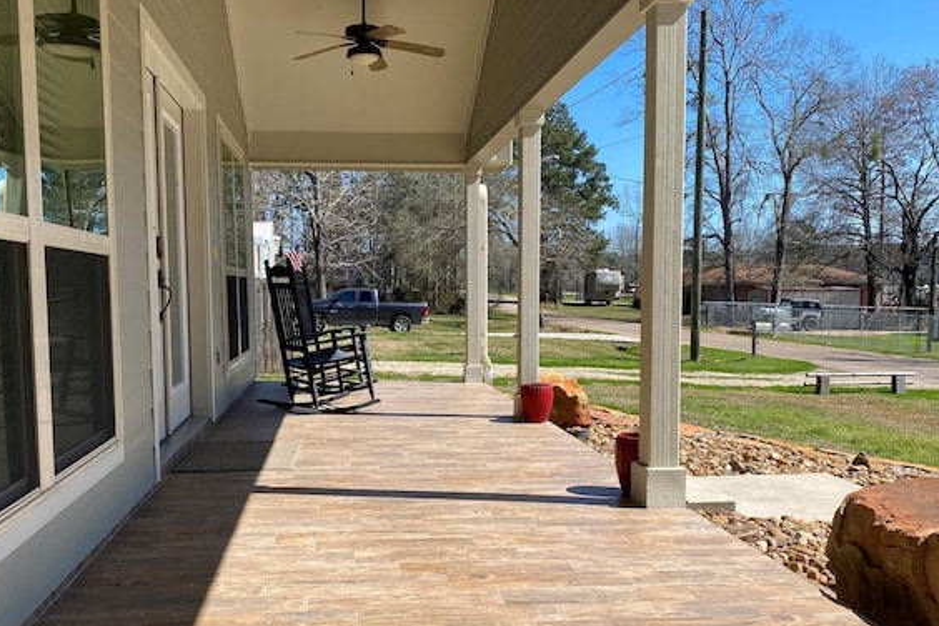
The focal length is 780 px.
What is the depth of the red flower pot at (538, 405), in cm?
559.0
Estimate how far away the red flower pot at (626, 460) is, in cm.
365.2
